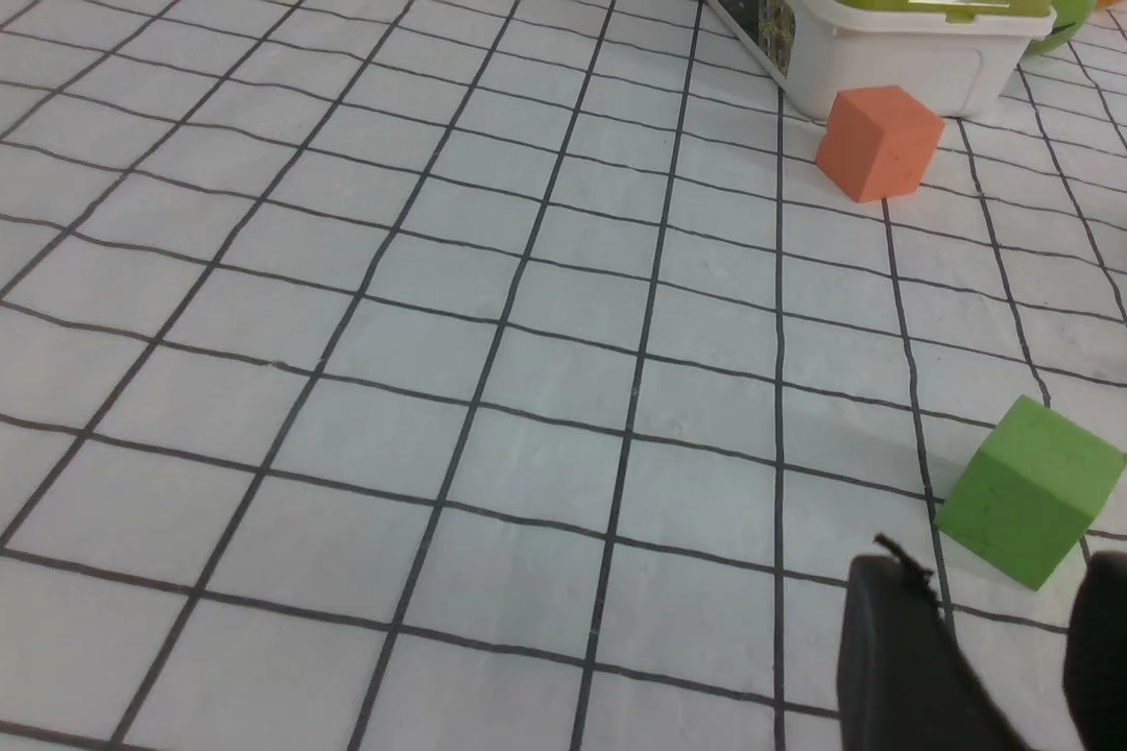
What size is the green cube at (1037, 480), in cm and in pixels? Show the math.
Real size ≈ 4.7 cm
Opposite edges: (986, 560), (1075, 424)
Size in pixels = √((1075 − 986)² + (560 − 424)²) = 163 px
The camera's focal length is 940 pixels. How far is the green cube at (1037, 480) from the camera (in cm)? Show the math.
Distance from the camera = focal length × real size ÷ size in pixels = 940 × 4.7 ÷ 163 = 27.1 cm
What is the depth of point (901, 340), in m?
0.36
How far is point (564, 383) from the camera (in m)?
0.31
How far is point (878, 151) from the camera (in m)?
0.41
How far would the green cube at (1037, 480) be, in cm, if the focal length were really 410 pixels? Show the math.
Distance from the camera = focal length × real size ÷ size in pixels = 410 × 4.7 ÷ 163 = 11.8 cm
